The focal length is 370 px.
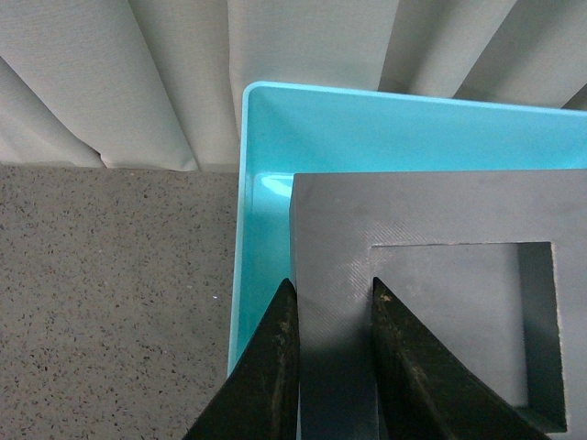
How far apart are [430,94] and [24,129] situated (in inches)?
12.31

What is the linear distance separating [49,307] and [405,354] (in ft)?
0.940

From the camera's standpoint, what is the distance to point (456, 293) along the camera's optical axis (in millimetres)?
102

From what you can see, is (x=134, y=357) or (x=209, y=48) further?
(x=134, y=357)

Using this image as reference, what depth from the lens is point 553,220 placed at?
0.097 m

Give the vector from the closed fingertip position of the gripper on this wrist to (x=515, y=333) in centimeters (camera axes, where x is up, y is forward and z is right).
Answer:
(-1.2, 0.1, 5.3)

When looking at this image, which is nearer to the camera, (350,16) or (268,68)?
(350,16)

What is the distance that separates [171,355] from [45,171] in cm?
19.7

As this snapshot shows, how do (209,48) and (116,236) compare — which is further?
(116,236)

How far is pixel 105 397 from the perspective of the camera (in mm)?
250

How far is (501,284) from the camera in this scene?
0.104 metres

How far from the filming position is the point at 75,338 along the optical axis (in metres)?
0.263

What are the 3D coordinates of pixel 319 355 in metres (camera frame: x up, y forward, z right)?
(-0.031, 0.089, 0.006)

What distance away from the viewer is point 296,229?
9.3cm

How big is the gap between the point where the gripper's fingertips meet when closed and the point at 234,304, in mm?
95

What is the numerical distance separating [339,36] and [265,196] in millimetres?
154

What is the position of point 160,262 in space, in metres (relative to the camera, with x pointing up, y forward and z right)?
(-0.030, 0.295, -0.107)

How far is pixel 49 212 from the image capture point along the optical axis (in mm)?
302

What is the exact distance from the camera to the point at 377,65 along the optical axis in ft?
0.782

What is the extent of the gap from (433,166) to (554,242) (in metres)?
0.253

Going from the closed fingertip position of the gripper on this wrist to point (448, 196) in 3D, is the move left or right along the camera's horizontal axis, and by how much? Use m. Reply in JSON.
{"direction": "right", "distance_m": 0.031}

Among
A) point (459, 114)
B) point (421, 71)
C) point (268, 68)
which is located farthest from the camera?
point (459, 114)

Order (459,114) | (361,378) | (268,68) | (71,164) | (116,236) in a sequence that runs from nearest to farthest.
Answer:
(361,378) < (268,68) < (459,114) < (116,236) < (71,164)

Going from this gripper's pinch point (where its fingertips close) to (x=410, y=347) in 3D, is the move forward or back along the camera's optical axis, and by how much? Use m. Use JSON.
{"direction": "back", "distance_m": 0.030}

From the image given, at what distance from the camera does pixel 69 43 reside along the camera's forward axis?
19.0cm

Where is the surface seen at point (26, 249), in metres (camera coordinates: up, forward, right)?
(-0.019, 0.286, -0.211)

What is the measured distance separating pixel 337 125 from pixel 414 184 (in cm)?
19.8
